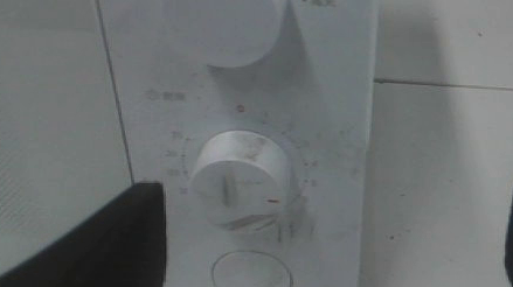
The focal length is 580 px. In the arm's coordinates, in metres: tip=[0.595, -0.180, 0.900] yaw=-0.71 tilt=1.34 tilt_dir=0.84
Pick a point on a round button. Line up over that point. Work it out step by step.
Round button: pixel (251, 277)
Going straight down, the gripper lands: below the picture
Gap right in the picture ≈ -0.025 m
Gap up in the picture ≈ 0.083 m
Picture right, in the arm's axes = (cos(yaw), sin(yaw)) = (cos(-0.71), sin(-0.71)) = (0.758, -0.652)
Picture up, in the arm's axes = (-sin(yaw), cos(yaw)) = (0.652, 0.758)
Move = gap right · picture right + gap up · picture up = -0.025 · (0.758, -0.652) + 0.083 · (0.652, 0.758) = (0.035, 0.079) m
Target = tip + move = (0.595, -0.180) + (0.035, 0.079) = (0.630, -0.101) m
Distance to move = √(0.035² + 0.079²) = 0.086 m
Lined up before moving (within 0.02 m)? 0.086 ≥ 0.02, so no
